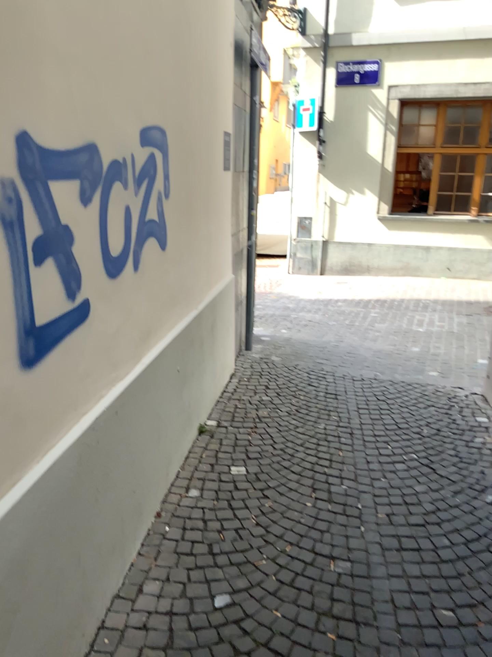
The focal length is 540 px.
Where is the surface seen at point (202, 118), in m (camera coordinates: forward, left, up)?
(3.73, 0.29, 1.39)

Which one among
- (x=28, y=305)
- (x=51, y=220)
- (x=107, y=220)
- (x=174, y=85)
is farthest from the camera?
(x=174, y=85)

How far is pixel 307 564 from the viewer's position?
2297 mm

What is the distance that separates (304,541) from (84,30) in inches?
86.2

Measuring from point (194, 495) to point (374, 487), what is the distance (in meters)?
0.96

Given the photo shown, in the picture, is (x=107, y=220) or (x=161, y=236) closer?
(x=107, y=220)

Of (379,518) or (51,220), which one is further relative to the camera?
(379,518)

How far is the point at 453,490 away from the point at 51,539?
211 centimetres

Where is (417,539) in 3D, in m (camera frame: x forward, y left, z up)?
(2.50, -0.79, -1.00)

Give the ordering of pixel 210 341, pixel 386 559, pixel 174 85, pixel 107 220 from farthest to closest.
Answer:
pixel 210 341 → pixel 174 85 → pixel 386 559 → pixel 107 220

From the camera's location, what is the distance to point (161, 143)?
8.78 ft

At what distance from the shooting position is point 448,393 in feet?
13.9

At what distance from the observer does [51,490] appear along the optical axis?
1606mm

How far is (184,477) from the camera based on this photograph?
114 inches

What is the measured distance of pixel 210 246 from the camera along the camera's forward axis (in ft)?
14.0

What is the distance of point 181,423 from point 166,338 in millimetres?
721

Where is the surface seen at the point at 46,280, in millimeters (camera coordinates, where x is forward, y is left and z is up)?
(1574, 576, 120)

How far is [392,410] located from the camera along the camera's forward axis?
3.92 metres

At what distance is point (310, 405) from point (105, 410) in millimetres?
2225

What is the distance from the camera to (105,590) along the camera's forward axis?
2094 millimetres

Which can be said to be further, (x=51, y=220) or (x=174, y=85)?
(x=174, y=85)

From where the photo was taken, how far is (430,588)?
2201mm

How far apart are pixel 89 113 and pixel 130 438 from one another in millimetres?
1353
